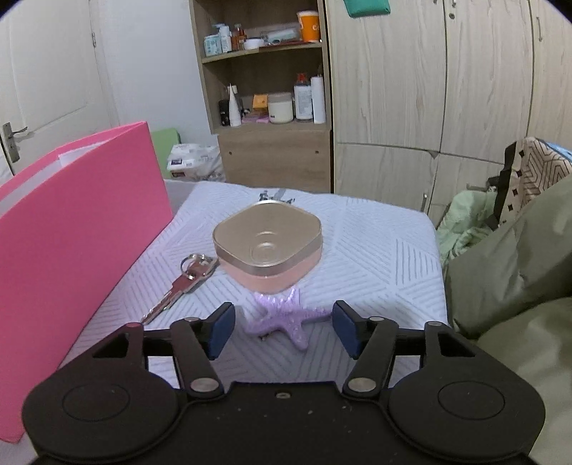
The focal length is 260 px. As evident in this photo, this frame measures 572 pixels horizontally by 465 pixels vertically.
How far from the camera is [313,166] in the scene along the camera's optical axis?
1.01 metres

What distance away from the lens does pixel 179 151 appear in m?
1.24

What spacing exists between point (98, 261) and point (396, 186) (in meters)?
1.00

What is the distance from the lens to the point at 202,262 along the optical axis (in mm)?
213

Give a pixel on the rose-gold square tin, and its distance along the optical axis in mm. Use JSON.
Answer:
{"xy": [267, 247], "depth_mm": 186}

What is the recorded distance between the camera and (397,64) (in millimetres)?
664

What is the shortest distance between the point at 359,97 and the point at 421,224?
0.74 meters

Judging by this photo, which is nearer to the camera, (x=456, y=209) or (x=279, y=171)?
(x=456, y=209)

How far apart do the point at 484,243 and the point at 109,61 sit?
1.98m

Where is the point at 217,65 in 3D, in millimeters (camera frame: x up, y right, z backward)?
(787, -280, -919)

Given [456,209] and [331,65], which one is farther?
[456,209]

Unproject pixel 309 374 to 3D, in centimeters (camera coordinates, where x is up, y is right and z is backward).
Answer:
(-6.9, 1.5, -13.7)

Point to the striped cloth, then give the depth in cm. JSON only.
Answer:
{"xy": [375, 250], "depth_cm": 21.1}

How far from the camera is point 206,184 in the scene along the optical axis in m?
0.34

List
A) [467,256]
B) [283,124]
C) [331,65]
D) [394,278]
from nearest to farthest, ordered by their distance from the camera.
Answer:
1. [394,278]
2. [467,256]
3. [331,65]
4. [283,124]

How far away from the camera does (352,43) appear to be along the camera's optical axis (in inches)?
25.73

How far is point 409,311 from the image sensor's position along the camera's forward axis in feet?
0.53

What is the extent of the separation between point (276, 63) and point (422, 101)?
66.9 cm

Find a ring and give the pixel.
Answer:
(184, 272)

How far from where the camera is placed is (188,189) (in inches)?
13.13
